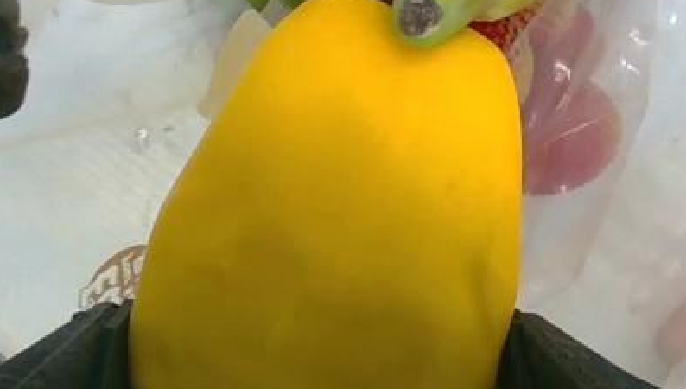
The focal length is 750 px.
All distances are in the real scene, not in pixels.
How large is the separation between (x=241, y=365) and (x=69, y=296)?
203 millimetres

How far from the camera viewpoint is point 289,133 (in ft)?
0.40

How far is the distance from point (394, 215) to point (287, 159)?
19 millimetres

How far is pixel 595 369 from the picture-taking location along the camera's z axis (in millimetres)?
104

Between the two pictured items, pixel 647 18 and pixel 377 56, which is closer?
pixel 377 56

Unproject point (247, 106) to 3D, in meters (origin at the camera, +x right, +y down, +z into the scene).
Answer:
(-0.016, -0.014, 0.124)

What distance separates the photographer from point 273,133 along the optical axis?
12.1 cm

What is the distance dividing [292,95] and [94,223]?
0.652 ft

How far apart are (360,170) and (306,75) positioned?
18 mm

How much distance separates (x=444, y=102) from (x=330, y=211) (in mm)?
26

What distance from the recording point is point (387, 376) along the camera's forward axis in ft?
0.40

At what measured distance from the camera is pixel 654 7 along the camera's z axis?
28.7 centimetres

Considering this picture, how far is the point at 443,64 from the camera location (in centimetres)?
12.7

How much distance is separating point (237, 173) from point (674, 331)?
0.25m

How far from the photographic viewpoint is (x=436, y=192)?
12.1cm

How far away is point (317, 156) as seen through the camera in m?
0.12

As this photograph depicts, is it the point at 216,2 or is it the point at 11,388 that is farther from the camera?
the point at 216,2

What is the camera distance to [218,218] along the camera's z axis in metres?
0.12

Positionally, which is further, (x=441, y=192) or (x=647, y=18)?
(x=647, y=18)

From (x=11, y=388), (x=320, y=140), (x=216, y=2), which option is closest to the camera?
(x=11, y=388)

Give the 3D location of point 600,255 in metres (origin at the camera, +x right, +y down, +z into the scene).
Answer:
(0.104, 0.025, 0.304)

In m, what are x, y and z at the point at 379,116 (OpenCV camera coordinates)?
(0.006, -0.012, 0.121)

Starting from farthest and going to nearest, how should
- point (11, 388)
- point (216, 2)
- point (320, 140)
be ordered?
point (216, 2) → point (320, 140) → point (11, 388)
